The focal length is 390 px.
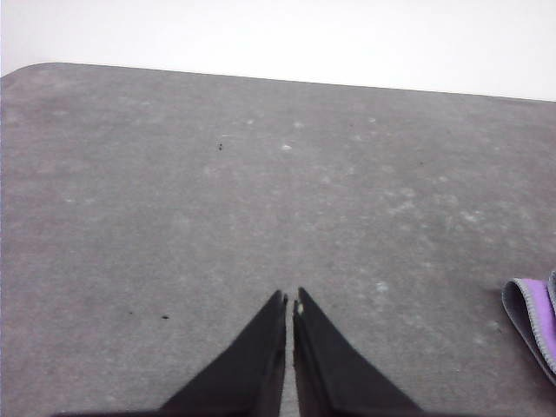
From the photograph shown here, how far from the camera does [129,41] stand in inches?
25.76

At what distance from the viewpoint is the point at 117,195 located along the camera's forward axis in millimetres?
358

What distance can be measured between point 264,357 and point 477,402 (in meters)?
0.193

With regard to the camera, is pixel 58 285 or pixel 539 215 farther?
pixel 539 215

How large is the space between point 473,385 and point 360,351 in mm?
66

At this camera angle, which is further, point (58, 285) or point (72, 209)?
point (72, 209)

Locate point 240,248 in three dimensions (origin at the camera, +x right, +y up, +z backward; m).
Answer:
(-0.039, -0.032, -0.314)

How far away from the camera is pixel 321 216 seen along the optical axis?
361 millimetres

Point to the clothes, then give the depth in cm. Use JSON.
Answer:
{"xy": [535, 320], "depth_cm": 25.2}

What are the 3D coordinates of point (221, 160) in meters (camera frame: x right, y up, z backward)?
(-0.075, 0.052, -0.434)

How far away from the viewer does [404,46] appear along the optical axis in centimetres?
66.9

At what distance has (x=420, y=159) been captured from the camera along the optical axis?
1.579 ft

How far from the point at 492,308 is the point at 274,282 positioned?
6.19 inches

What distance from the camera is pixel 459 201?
1.332 ft

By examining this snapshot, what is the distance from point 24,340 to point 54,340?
1.6 cm

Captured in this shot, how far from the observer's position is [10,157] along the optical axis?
1.299ft

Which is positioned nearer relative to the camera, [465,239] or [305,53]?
[465,239]

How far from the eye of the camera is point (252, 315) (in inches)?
10.20
